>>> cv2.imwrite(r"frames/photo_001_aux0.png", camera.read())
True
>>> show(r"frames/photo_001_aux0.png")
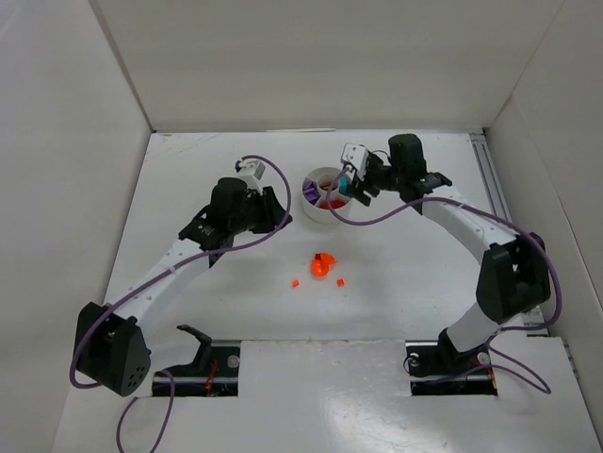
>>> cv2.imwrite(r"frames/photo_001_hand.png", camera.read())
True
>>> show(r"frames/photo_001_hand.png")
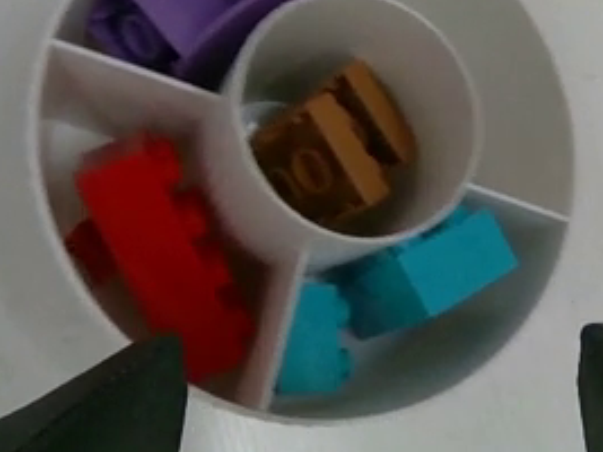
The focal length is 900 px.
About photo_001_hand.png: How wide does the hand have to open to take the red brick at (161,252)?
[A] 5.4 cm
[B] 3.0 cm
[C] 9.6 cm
[B] 3.0 cm
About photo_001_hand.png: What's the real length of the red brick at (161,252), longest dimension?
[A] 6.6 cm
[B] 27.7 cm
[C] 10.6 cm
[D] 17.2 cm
[A] 6.6 cm
